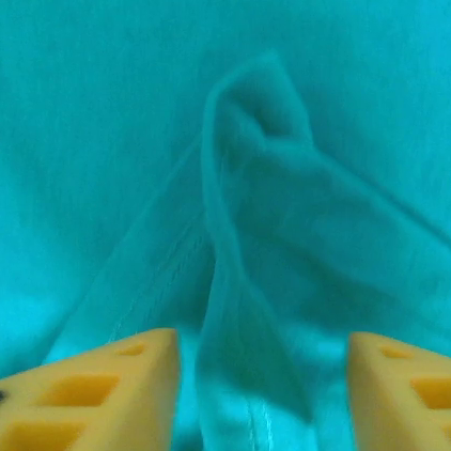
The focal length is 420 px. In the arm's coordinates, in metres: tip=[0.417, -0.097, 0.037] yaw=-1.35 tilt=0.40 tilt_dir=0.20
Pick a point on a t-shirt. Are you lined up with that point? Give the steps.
T-shirt: at (438, 66)
Where the gripper would land: (263, 336)
Gap right in the picture: about 0.044 m
Gap up in the picture: about 0.066 m
Picture right, in the arm's axes = (cos(yaw), sin(yaw)) = (cos(-1.35), sin(-1.35)) = (0.219, -0.976)
Picture up, in the arm's axes = (-sin(yaw), cos(yaw)) = (0.976, 0.219)
Move = gap right * picture right + gap up * picture up = 0.044 * (0.219, -0.976) + 0.066 * (0.976, 0.219) = (0.074, -0.028) m
New position = tip + move = (0.417, -0.097) + (0.074, -0.028) = (0.491, -0.125) m
Distance to move = sqrt(0.074^2 + (-0.028)^2) = 0.079 m
Lined up (within 0.02 m)? 0.079 >= 0.02, so no
